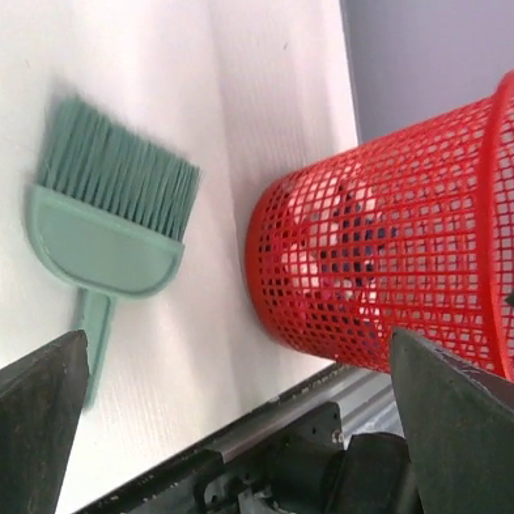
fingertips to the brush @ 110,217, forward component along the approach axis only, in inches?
Approximately 6.8 in
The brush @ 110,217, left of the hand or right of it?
Left
